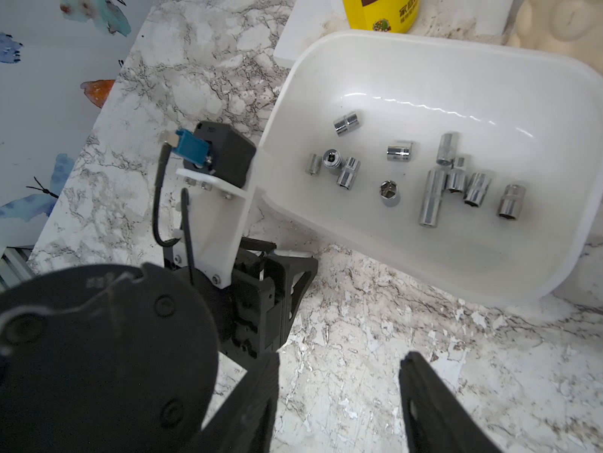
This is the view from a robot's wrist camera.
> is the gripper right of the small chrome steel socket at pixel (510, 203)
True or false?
False.
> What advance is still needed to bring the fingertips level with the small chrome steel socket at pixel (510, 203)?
129 mm.
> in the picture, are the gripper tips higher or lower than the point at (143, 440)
Higher.
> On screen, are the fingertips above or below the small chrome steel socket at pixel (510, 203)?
Below.
